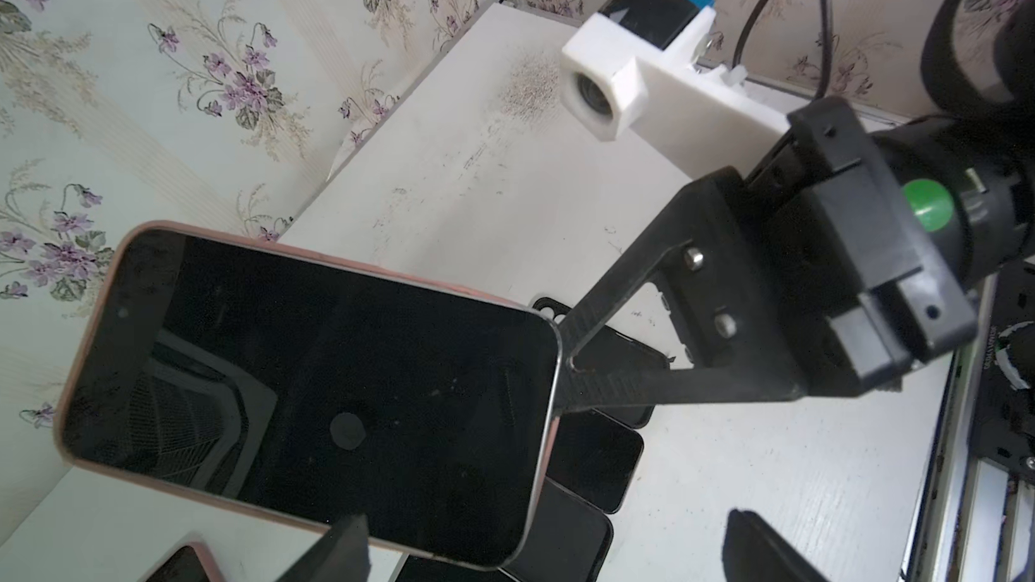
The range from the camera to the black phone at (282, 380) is 5 inches.
